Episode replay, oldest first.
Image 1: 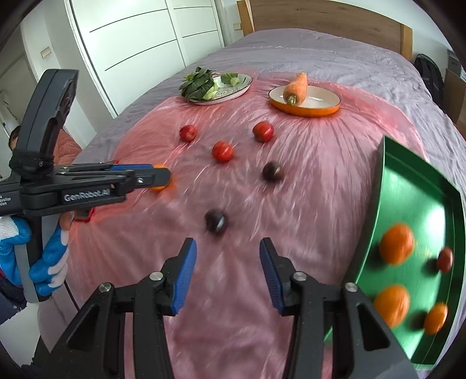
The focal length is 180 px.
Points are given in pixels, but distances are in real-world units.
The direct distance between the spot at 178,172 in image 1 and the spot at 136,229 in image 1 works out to 11.1 centimeters.
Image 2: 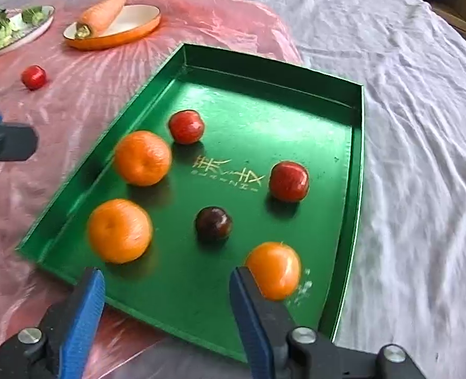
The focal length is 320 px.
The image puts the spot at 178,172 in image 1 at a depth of 27.7 centimeters.
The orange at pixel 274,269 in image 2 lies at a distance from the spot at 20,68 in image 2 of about 46.9 centimeters.
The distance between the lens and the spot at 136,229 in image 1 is 22.8 centimeters.
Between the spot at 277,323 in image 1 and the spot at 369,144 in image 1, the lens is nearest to the spot at 277,323 in image 1.
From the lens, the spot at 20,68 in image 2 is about 39.3 centimeters away.
